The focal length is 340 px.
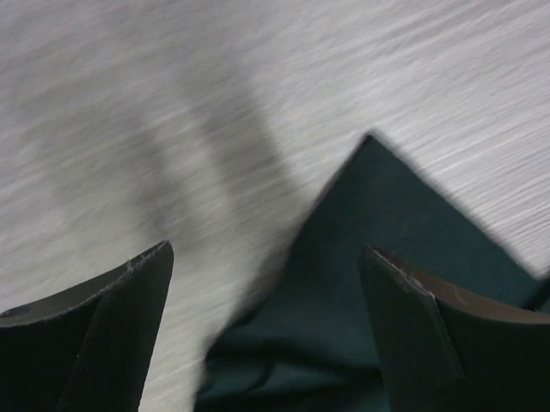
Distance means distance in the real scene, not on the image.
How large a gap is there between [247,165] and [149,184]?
0.140ft

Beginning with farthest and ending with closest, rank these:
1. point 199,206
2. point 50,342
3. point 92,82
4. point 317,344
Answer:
1. point 317,344
2. point 199,206
3. point 92,82
4. point 50,342

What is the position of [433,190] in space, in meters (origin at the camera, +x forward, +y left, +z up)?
(0.173, -0.081, 0.009)

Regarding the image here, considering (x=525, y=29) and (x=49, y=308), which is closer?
(x=49, y=308)

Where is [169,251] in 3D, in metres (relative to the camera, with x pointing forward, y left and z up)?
(0.146, 0.046, -0.019)

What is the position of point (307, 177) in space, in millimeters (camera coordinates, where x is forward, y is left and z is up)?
(158, -15, 14)

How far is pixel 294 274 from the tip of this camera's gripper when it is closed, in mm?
29

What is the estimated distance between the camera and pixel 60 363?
6.9 centimetres

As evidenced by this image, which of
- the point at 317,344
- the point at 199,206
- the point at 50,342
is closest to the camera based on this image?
the point at 50,342

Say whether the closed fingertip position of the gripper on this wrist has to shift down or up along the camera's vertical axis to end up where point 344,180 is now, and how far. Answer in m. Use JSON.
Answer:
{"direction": "up", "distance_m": 0.031}

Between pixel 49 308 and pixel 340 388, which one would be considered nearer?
pixel 49 308

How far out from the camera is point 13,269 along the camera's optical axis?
0.478 feet

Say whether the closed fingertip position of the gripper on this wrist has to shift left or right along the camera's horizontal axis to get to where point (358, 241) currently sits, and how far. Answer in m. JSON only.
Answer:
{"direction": "right", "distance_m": 0.046}

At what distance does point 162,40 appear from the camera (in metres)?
0.128

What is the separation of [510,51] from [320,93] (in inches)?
3.69

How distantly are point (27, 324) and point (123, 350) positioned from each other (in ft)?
0.143

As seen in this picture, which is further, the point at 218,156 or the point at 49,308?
the point at 218,156

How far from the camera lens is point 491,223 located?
0.612ft

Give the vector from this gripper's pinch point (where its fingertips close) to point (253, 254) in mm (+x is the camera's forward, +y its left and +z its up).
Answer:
(16, 7, -5)

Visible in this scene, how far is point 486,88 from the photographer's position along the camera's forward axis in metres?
0.160

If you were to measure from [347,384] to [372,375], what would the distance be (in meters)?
0.016

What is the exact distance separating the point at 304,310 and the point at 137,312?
92mm

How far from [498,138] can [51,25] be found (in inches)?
7.99

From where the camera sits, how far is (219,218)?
15.6 cm

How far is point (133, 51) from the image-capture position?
12.8 centimetres

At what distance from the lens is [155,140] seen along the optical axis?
0.140 m

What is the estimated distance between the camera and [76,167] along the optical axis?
137mm
